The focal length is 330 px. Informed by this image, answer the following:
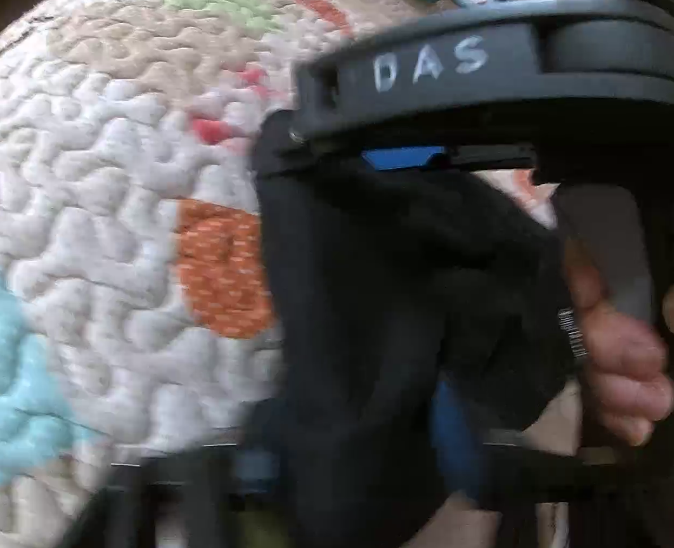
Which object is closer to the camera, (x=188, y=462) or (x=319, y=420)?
(x=188, y=462)

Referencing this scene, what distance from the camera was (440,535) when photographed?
0.389 ft

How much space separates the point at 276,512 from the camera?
0.282ft

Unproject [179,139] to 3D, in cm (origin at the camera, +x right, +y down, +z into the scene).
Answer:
(-6.6, -5.5, 11.8)

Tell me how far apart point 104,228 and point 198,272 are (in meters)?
0.038

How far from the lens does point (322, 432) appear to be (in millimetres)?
96

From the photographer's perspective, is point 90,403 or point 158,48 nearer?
point 90,403

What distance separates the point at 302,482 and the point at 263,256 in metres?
0.079

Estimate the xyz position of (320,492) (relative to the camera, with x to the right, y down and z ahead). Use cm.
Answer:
(-0.6, 6.6, 8.5)

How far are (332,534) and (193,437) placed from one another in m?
0.052

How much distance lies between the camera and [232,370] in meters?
0.103

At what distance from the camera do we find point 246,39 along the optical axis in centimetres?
16.5

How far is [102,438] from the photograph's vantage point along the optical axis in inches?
2.68

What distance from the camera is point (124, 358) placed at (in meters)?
0.082

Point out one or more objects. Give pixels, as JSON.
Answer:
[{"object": "folded black pants", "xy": [394, 301]}]

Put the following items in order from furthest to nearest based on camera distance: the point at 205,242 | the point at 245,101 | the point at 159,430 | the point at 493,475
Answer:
the point at 245,101 > the point at 205,242 > the point at 159,430 > the point at 493,475

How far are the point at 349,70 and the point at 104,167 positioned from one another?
0.095 meters

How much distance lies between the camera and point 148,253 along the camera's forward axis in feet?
0.324
